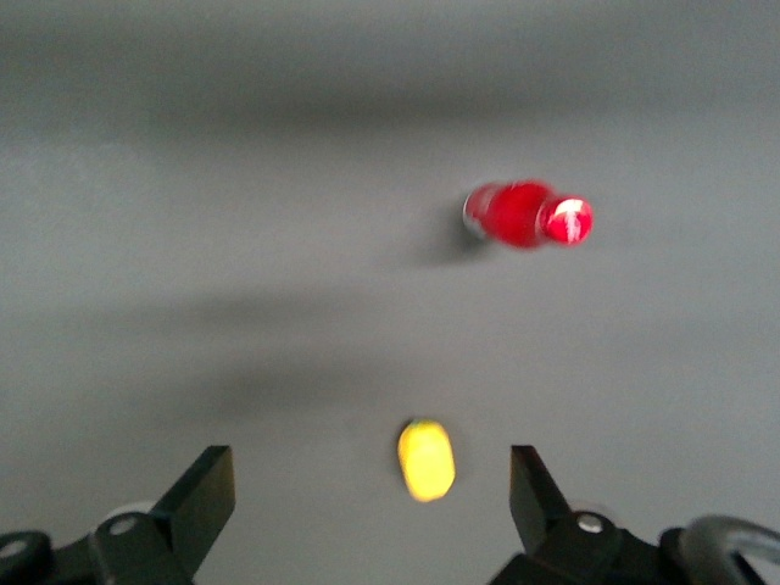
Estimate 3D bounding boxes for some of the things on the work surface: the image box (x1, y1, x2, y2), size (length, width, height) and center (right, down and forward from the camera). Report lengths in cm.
red bottle: [463, 182, 594, 249], [4.0, 3.9, 18.7], [8.7, -6.2, 35.7] cm
yellow block: [399, 419, 456, 502], [7.3, 5.1, 3.7], [3.6, 16.5, 47.1] cm

